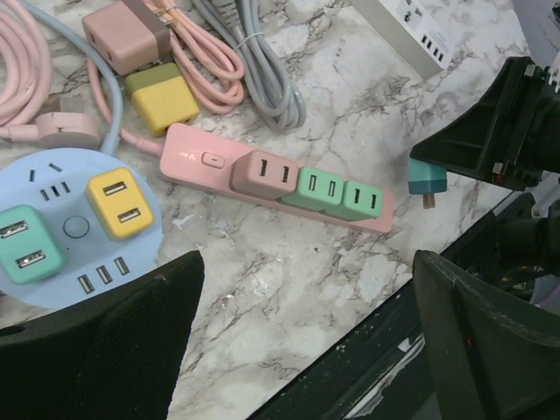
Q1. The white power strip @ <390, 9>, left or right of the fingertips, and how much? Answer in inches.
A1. 3.2 in to the right.

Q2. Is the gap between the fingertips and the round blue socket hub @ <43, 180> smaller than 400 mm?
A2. Yes.

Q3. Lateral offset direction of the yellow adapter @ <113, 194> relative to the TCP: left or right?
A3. Left.

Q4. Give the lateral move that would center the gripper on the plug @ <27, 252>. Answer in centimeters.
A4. 15.3 cm to the left.

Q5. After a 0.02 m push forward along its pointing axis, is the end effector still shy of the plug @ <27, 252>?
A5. Yes.

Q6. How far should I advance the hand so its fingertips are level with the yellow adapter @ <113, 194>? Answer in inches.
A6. 2.9 in.

